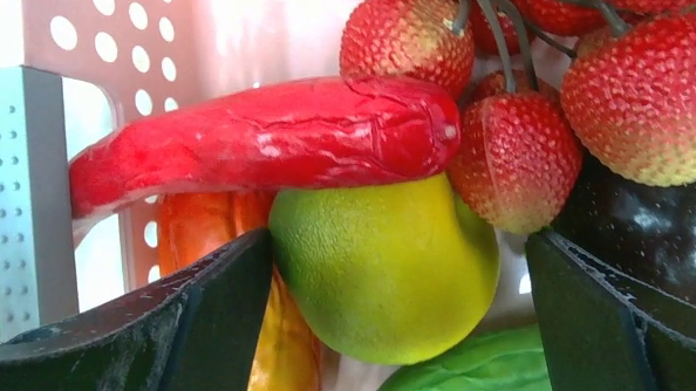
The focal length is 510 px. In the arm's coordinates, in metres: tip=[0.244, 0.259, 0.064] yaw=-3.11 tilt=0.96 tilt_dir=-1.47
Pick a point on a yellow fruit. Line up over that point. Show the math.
Yellow fruit: pixel (386, 252)
Spot straight below the gripper: (399, 238)
Offset right in the image ≈ -0.001 m
Offset up in the image ≈ -0.003 m
Image right, in the arm's axes = (cos(yaw), sin(yaw)) = (cos(-3.11), sin(-3.11)) = (-1.000, -0.032)
Image up, in the arm's axes = (-sin(yaw), cos(yaw)) = (0.032, -1.000)
Move = offset right · image right + offset up · image up = -0.001 · (-1.000, -0.032) + (-0.003) · (0.032, -1.000) = (0.001, 0.003) m
Target = tip + move = (0.244, 0.259) + (0.001, 0.003) = (0.245, 0.262) m
Length of the move = √(0.001² + 0.003²) = 0.003 m
Already lined up (within 0.02 m)? 0.003 < 0.02, so yes
